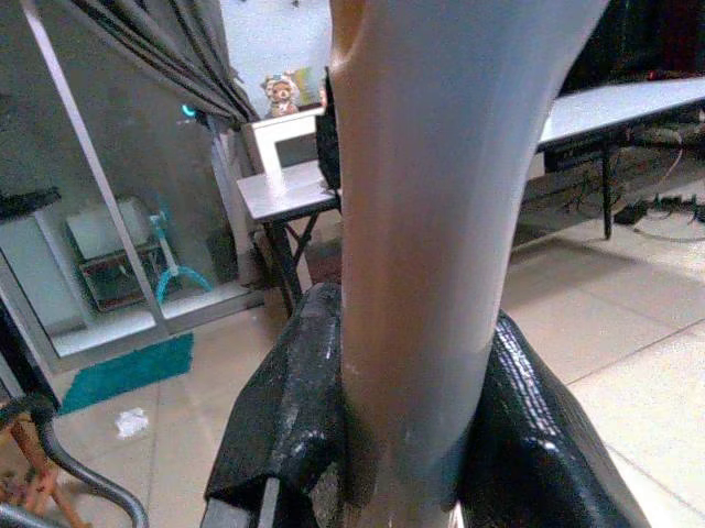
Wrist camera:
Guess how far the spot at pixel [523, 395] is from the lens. Approximately 0.061 metres.
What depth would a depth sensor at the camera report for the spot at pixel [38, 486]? Approximately 0.964 metres.
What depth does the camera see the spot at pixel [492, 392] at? Approximately 0.063 metres.
